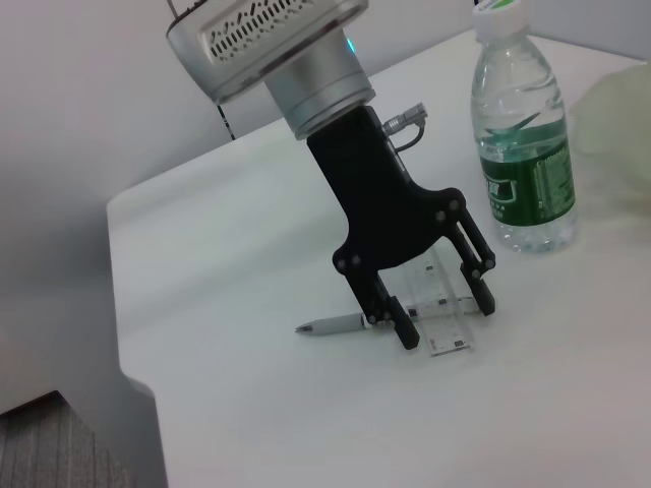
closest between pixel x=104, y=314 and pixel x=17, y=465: pixel x=104, y=314
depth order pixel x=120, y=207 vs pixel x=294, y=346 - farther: pixel x=120, y=207
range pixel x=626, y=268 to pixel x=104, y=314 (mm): 702
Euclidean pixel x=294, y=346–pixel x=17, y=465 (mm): 1461
